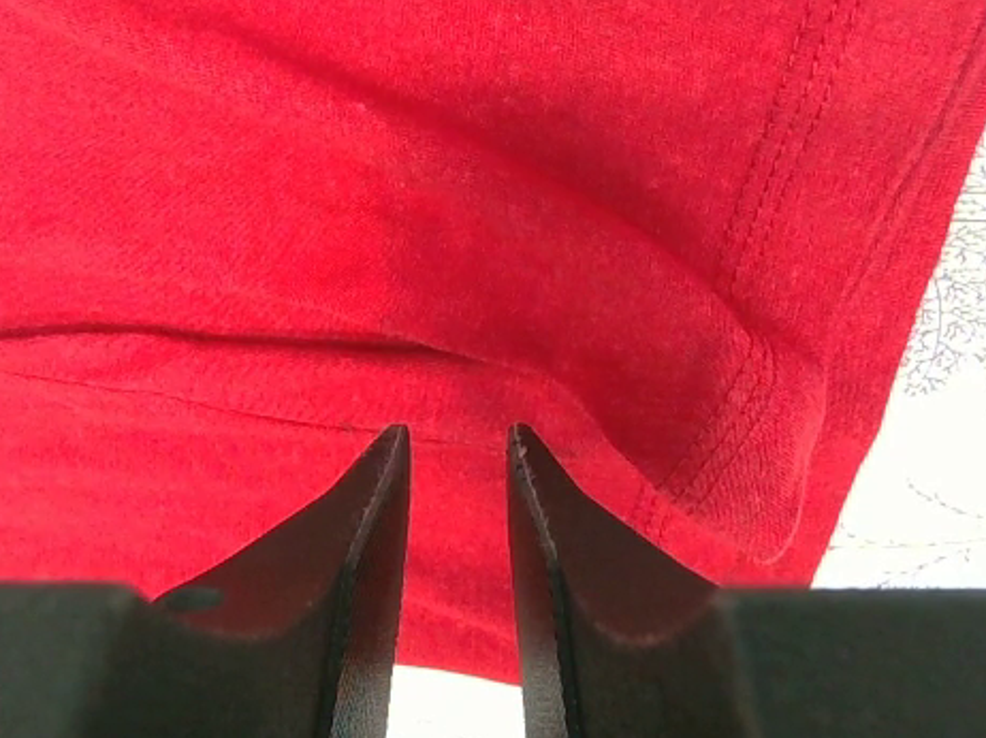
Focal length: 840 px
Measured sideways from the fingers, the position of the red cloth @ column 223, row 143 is five centimetres to the left.
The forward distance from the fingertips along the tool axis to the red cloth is six centimetres.
